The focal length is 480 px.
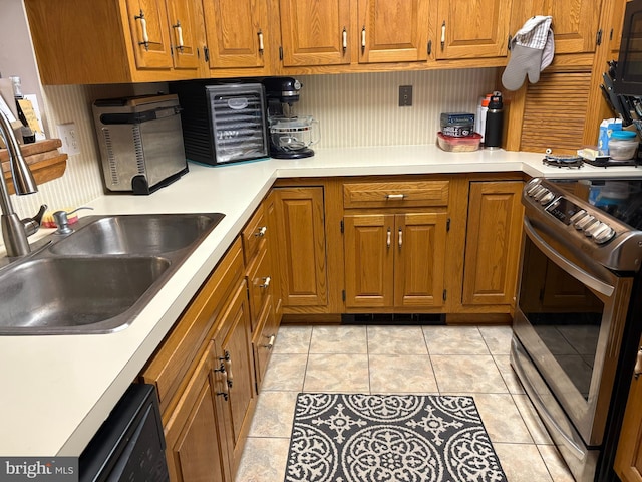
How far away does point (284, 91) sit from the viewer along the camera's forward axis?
244 centimetres

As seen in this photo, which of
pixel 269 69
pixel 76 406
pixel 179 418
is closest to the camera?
pixel 76 406

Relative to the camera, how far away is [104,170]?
1.96 metres

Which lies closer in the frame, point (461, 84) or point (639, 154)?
point (639, 154)

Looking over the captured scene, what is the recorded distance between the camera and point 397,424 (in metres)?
1.91

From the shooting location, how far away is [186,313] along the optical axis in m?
1.11

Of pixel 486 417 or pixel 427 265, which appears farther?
pixel 427 265

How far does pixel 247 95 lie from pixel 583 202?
1574 millimetres

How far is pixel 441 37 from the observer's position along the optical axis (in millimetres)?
2332

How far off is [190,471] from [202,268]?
465mm

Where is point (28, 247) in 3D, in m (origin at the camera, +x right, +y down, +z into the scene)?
(-0.78, 0.02, 1.28)

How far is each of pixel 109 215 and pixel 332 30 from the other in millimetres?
1419

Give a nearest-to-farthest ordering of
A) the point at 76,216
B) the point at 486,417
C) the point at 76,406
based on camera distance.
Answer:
1. the point at 76,406
2. the point at 76,216
3. the point at 486,417

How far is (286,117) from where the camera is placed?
2646 mm

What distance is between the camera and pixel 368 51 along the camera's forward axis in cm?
238

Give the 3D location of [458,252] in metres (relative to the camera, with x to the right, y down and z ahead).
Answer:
(0.70, 0.06, 2.44)

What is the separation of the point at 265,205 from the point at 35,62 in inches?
39.7

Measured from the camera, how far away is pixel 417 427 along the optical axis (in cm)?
189

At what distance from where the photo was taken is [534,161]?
2.26 m

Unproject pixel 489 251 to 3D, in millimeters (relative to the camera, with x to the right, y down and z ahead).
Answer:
(846, 53, 2420)

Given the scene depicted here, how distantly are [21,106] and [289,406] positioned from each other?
4.84ft

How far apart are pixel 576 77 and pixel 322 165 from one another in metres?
1.26

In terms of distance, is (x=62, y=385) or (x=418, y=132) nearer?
(x=62, y=385)
